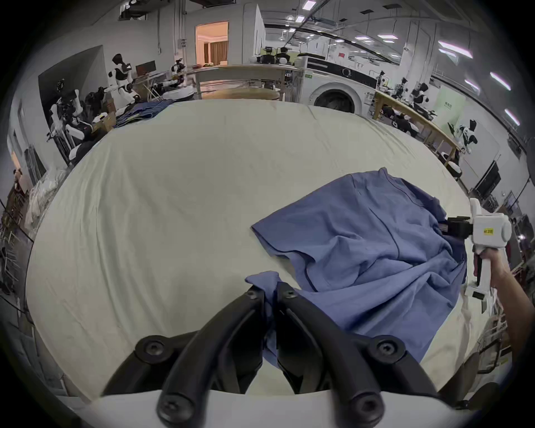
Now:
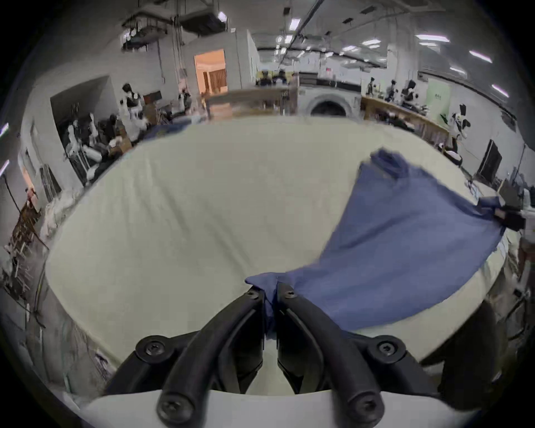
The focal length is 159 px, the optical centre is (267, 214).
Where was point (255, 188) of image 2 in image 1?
[221, 266]
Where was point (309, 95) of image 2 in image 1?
[316, 80]
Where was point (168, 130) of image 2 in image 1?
[141, 116]
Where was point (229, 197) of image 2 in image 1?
[183, 280]
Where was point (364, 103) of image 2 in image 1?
[376, 99]
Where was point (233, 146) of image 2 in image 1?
[205, 157]
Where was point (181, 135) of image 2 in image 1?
[153, 124]
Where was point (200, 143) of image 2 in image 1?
[166, 143]
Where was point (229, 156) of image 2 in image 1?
[194, 179]
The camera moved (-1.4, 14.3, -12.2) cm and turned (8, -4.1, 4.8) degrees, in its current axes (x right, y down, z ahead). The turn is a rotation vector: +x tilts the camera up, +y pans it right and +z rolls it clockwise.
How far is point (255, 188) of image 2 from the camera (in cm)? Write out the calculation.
Match in image 1: (221, 266)
Lens distortion: small
Without the rotation = (221, 266) rotated by (-8, 4.1, -4.8) degrees = (236, 294)
Shift in y = 294 - 188 = 106 px
Pixels from centre = 294 - 214 = 80 px
Depth = (focal length * move down - pixels from centre * move ahead) / shift = (159 * 14.3 - 80 * (-12.2)) / 106 = (2273.7 - (-976)) / 106 = 3249.7 / 106 = 30.7 cm
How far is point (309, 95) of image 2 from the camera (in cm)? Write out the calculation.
Match in image 1: (316, 80)
Lens distortion: too large to triangulate
Estimated depth ≈ 104.6 cm
